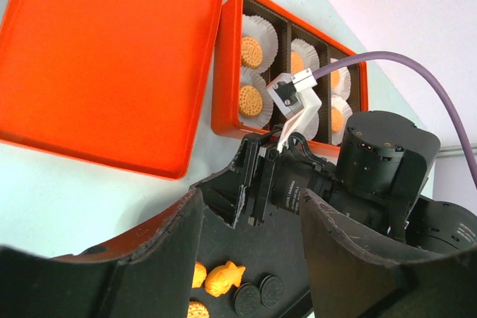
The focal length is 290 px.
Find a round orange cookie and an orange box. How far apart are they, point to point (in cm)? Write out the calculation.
Round orange cookie: pixel (250, 103), depth ~ 42.3 cm
Orange box: pixel (291, 28), depth ~ 46.0 cm
Offset across the image ~ 14.5 cm
Depth offset = 46.0 - 42.3 = 3.7 cm
Distance = sqrt(offset across the image**2 + depth offset**2) = sqrt(14.5**2 + 3.7**2) = 15.0 cm
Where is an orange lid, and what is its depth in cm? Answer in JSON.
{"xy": [93, 91], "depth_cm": 30.5}
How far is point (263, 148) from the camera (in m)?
0.268
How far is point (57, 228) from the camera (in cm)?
27.7
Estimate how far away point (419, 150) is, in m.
0.200
